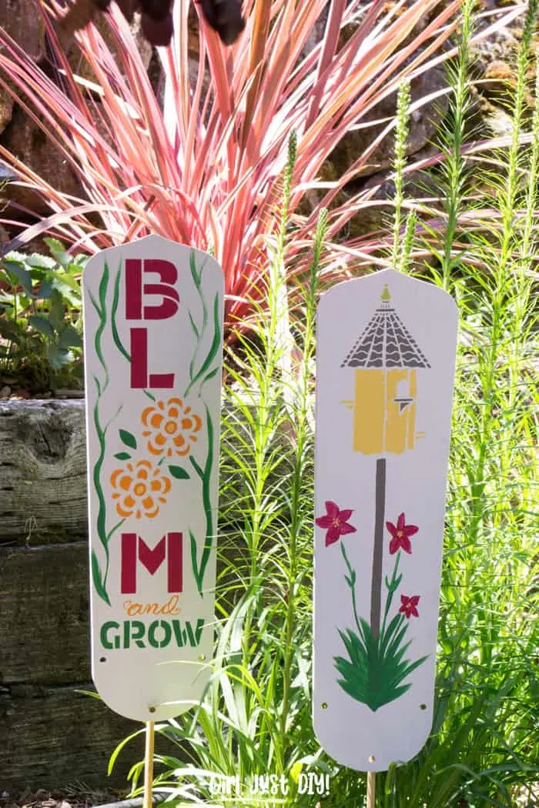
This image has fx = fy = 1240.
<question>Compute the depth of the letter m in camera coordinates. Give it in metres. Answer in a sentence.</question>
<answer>From the lens, the letter m is about 1.201 m away.</answer>
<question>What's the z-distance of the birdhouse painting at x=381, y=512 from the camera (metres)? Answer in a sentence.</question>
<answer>By my estimate, the birdhouse painting at x=381, y=512 is 1.123 m from the camera.</answer>
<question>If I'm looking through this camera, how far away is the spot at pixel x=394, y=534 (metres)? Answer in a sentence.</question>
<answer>The z-distance from the camera to the spot at pixel x=394, y=534 is 1.128 m.</answer>
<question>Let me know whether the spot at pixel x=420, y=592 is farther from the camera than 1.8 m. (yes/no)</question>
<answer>no</answer>
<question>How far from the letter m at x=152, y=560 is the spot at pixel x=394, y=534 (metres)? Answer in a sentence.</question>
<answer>From the spot at pixel x=394, y=534 to the letter m at x=152, y=560 it is 0.240 m.</answer>
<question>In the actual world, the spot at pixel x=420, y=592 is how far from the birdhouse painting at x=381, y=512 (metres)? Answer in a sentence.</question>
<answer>The birdhouse painting at x=381, y=512 lies at a distance from the spot at pixel x=420, y=592 of about 0.084 m.</answer>
